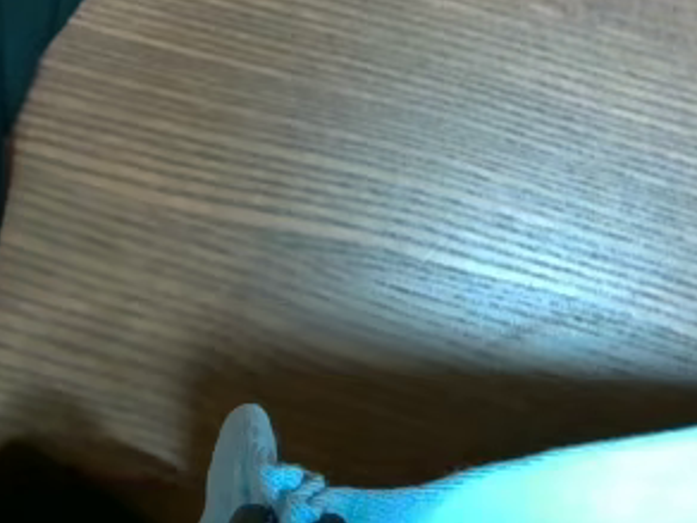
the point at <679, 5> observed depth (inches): 9.6
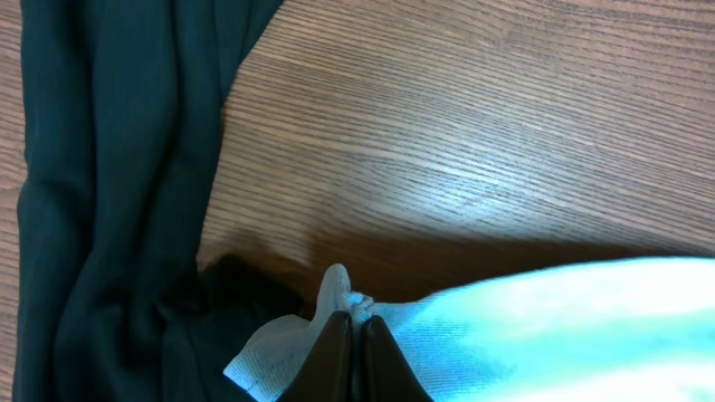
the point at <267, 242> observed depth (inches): 9.2
